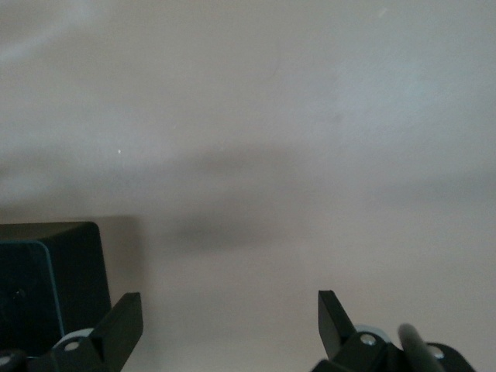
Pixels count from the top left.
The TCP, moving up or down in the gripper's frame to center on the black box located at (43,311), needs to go 0.161 m down.
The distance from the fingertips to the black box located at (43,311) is 0.433 m.
